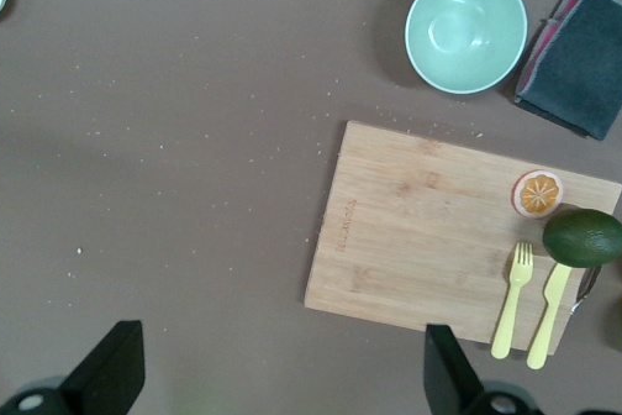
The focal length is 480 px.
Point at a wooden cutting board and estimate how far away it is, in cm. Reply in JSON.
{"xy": [422, 227], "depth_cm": 56.3}
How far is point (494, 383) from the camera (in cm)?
63.2
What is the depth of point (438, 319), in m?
0.595
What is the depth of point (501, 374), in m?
0.629
